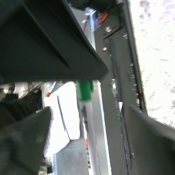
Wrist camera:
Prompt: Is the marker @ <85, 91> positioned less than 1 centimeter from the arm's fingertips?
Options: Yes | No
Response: No

